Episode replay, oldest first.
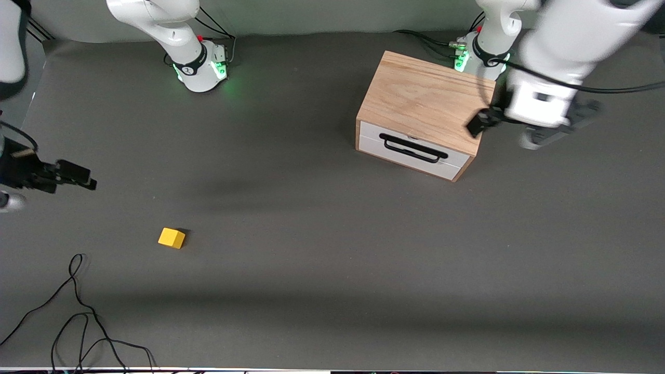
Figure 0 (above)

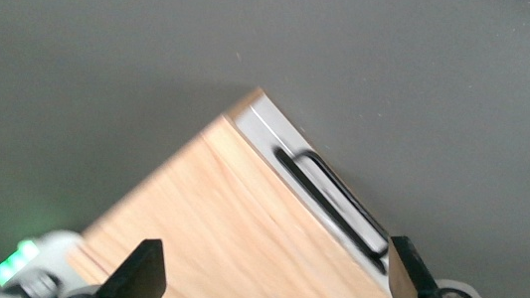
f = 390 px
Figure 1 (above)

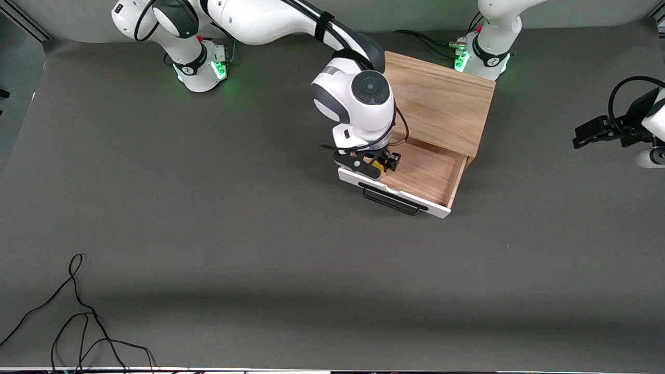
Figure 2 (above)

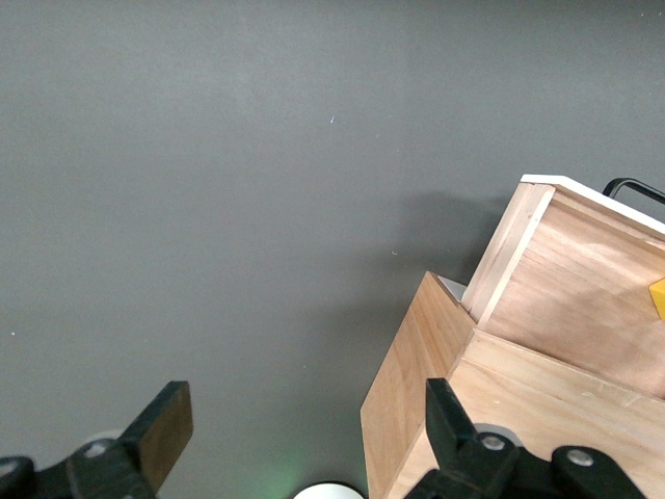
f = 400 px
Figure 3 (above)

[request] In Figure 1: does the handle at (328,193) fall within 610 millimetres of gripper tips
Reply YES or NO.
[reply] YES
